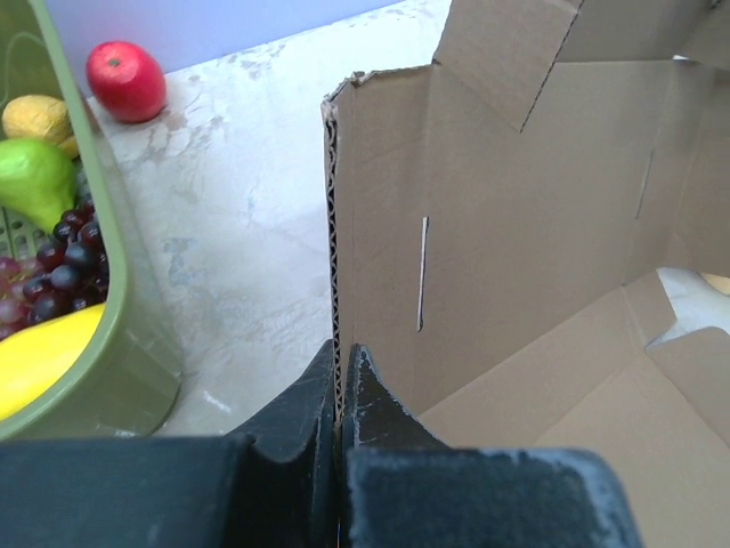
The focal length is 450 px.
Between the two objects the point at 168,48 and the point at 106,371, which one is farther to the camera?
the point at 168,48

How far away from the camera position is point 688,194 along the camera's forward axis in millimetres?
380

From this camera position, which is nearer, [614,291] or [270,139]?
[614,291]

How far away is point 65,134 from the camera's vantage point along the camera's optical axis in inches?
16.32

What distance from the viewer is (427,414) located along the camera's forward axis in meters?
0.261

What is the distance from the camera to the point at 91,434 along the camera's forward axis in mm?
255

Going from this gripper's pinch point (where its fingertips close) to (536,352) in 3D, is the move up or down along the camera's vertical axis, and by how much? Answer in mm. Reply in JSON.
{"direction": "down", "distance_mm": 29}

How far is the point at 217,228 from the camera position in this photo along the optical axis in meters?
0.442

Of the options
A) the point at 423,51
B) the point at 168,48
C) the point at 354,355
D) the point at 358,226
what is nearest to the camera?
the point at 354,355

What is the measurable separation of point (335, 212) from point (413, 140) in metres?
0.057

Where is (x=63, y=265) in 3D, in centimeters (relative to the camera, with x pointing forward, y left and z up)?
(32.8, 23.0, 0.9)

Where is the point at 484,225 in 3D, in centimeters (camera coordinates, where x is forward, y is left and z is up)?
(22.6, -5.7, 2.7)

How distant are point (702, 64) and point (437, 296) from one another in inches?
10.17

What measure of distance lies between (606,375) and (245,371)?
0.972 feet

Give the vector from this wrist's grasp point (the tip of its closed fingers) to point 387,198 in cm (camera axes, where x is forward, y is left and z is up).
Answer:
(2.2, -1.4, 5.5)

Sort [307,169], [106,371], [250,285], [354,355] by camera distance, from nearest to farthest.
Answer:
1. [354,355]
2. [106,371]
3. [250,285]
4. [307,169]

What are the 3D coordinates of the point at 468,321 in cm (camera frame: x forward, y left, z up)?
(25.0, -5.4, -2.5)

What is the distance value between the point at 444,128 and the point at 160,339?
9.37 inches

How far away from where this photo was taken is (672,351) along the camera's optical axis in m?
0.371

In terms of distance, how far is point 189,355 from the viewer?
15.06 inches

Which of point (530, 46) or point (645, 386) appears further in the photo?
point (645, 386)

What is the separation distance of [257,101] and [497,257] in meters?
0.400

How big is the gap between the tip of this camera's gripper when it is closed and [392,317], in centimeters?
5.4

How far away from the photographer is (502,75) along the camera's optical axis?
145 millimetres

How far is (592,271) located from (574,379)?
0.084 metres

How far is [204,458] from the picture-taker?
3.2 centimetres

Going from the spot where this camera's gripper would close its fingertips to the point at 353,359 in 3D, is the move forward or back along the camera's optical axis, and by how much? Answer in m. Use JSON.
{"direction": "back", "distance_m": 0.024}
